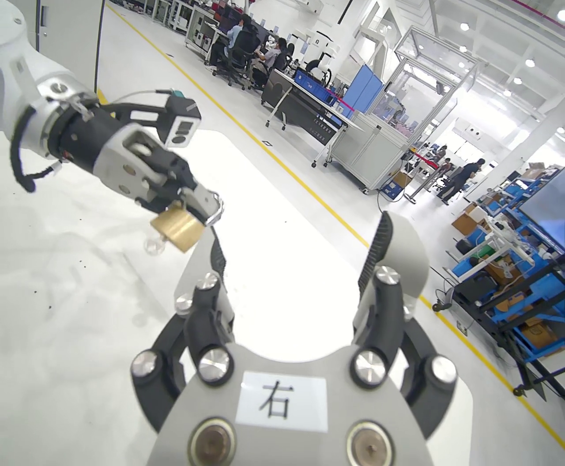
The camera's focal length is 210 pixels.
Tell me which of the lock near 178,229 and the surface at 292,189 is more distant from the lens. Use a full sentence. Between the lock near 178,229 and the surface at 292,189, the object deeper in the scene is the surface at 292,189.
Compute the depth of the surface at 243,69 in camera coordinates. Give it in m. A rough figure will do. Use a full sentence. As far as I can tell, the surface at 243,69 is 4.4 meters from the camera.
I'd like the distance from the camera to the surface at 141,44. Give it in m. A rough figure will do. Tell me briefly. The surface at 141,44 sits 3.4 meters from the camera.
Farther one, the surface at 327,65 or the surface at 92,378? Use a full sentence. Of the surface at 327,65 and the surface at 92,378, the one farther from the camera is the surface at 327,65.
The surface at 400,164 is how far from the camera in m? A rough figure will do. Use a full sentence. The surface at 400,164 lies at roughly 3.2 meters from the camera.
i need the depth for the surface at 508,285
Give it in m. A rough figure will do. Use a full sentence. The camera sees the surface at 508,285 at a depth of 2.0 meters.
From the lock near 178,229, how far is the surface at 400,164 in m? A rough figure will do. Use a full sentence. The lock near 178,229 and the surface at 400,164 sit about 3.6 meters from each other.
